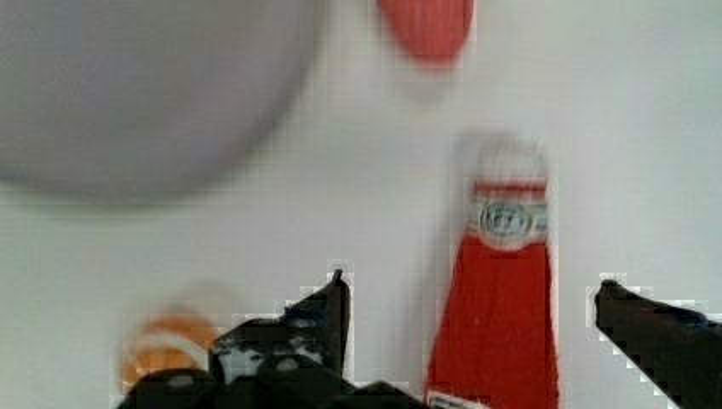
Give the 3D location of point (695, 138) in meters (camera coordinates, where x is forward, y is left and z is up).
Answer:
(0.263, -0.163, 0.030)

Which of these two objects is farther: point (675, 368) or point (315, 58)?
point (315, 58)

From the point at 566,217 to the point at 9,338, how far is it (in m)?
0.283

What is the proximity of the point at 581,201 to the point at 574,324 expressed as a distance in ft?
0.199

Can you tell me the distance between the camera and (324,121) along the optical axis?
27.0 centimetres

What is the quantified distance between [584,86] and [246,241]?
0.188 metres

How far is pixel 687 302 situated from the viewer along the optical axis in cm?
26.0

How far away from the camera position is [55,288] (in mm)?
263

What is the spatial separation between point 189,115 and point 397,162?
0.108 m

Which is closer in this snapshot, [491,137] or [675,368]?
[675,368]

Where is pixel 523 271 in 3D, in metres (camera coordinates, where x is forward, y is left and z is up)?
(0.235, -0.069, -0.033)

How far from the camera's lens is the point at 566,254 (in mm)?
262

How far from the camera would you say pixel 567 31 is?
27.1 cm

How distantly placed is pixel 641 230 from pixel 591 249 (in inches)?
1.03

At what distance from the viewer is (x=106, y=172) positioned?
0.263m

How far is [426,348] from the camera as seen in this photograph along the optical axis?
259 millimetres

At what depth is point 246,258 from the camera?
263mm

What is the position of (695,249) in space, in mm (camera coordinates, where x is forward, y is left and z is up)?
(261, -162, -25)

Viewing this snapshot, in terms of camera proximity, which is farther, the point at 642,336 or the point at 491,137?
the point at 491,137

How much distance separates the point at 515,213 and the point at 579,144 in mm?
53

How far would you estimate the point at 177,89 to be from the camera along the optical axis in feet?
0.870
